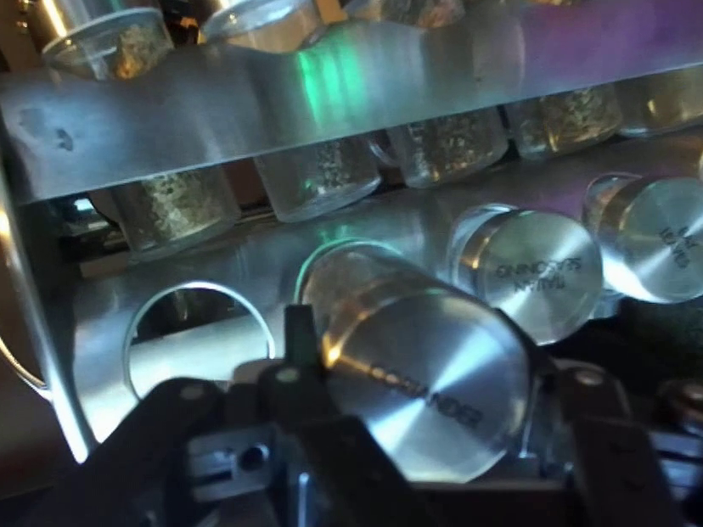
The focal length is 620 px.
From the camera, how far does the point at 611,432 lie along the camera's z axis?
104 mm

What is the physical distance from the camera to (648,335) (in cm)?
43.3

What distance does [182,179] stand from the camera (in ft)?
0.671

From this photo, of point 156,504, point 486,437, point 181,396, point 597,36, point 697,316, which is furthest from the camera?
point 697,316

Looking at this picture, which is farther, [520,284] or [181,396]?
[520,284]

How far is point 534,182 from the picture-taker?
0.254m

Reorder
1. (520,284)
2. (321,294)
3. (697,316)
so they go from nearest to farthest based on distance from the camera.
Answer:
(321,294) < (520,284) < (697,316)

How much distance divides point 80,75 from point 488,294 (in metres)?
0.148

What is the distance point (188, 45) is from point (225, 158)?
0.150 ft

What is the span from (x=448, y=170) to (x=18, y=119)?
152 mm

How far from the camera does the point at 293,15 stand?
0.707 ft

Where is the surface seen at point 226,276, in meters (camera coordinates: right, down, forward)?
(-0.043, 0.004, 0.208)

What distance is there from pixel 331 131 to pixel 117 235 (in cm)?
8.3

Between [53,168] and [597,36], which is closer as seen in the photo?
[53,168]

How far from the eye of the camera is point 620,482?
92 millimetres

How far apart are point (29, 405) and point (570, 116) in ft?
1.768

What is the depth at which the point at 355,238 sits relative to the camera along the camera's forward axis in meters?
0.223

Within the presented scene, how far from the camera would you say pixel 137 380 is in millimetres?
198

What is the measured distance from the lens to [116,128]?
0.189m

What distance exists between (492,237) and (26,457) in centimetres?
55.9

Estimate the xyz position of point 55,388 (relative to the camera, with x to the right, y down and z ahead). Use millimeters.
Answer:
(-81, 34, 162)

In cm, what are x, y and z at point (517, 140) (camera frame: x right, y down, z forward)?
(6.7, -5.0, 26.6)

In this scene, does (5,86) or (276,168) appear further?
(276,168)
